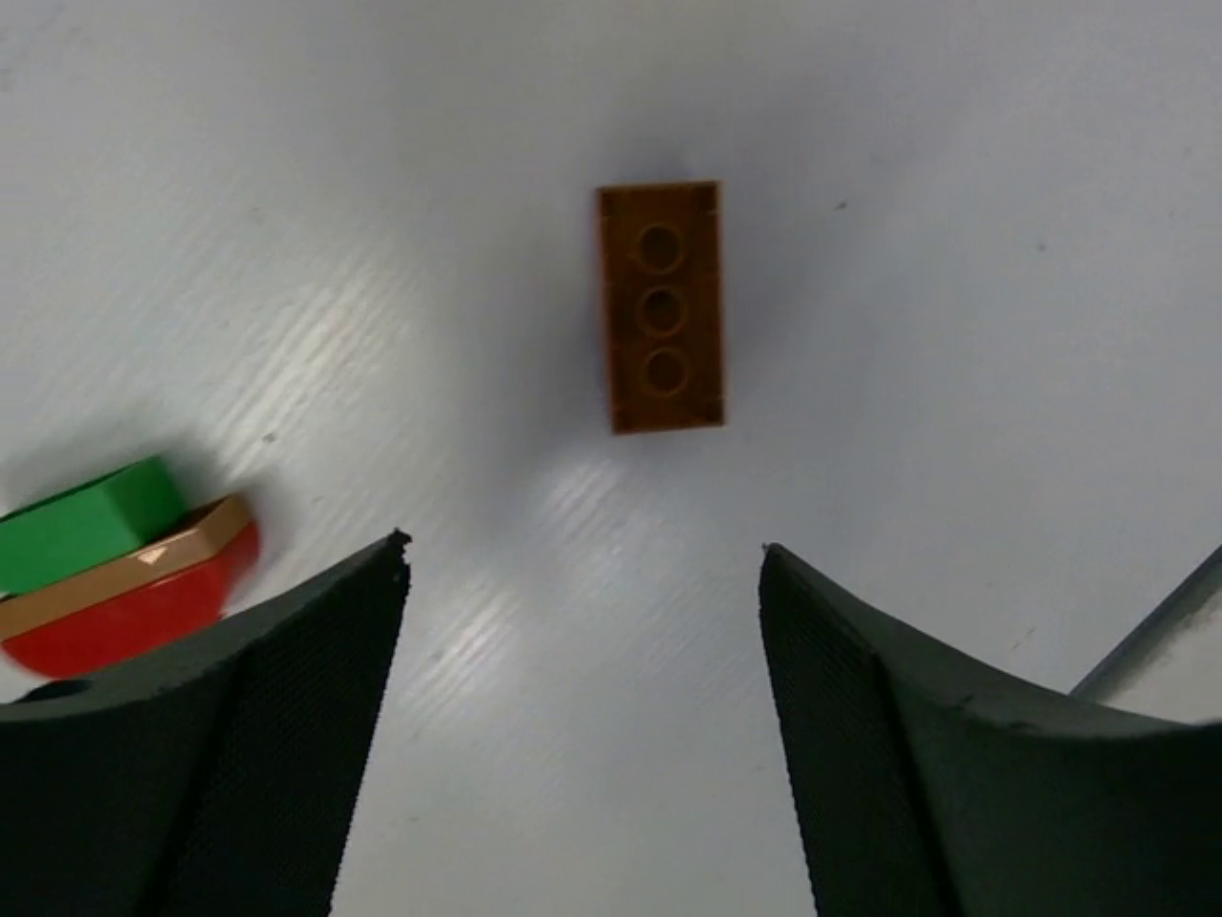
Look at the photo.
If this photo were printed on clear film and viewed from the back, would the green brick located at (x=107, y=516) be on the right or left of the orange-brown brick located at (x=659, y=230)? Return JSON.
Answer:
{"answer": "right"}
Should someone behind the camera, looking the same way, grab the green brick located at (x=107, y=516) with their right or left hand to avoid reaching across their body? Return JSON.
Answer:
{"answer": "left"}
If the items were listed from top to bottom as they appear in the image, would the green brick located at (x=107, y=516) come before the orange-brown brick located at (x=659, y=230)? Return JSON.
Answer:
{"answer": "no"}
